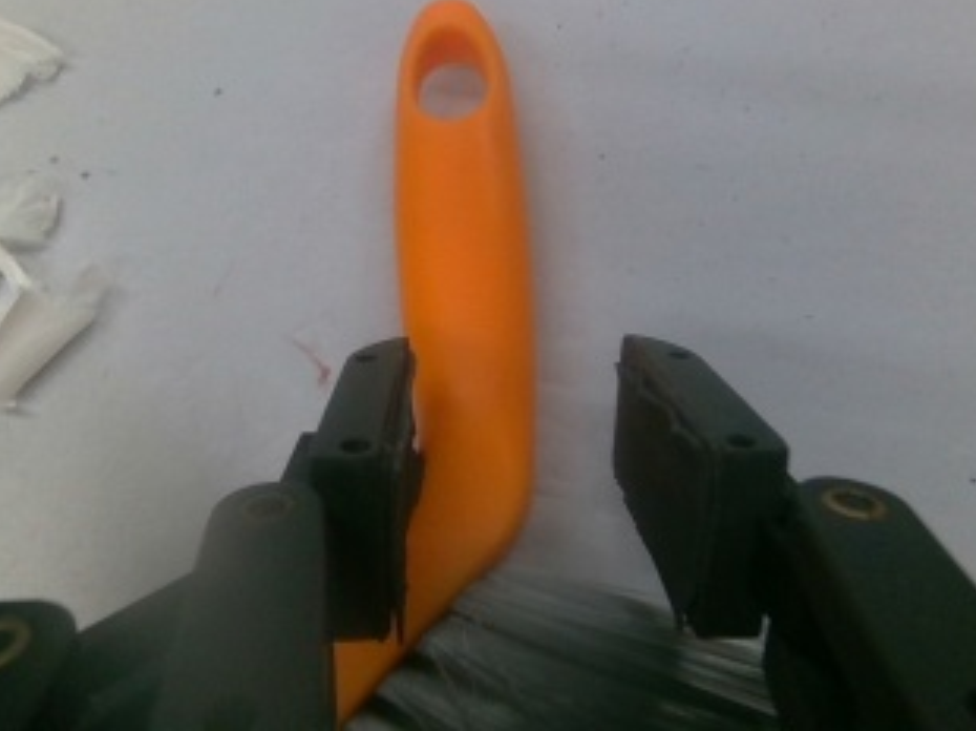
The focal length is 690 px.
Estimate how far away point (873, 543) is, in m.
0.061
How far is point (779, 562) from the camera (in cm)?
6.6
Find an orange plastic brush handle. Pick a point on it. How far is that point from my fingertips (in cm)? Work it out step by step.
Where the fingertips would meet: pixel (509, 391), depth ≈ 11.2 cm
Orange plastic brush handle: pixel (464, 241), depth ≈ 10.3 cm
Ahead = object depth - fingertip depth = 10.3 - 11.2 = -0.9 cm
Right of the fingertips ≈ -0.7 cm
Down from the fingertips ≈ -2.3 cm
Total distance = √(ahead² + right² + down²) = √((-0.9)² + (-0.7)² + (-2.3)²) = 2.6 cm
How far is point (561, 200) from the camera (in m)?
0.141
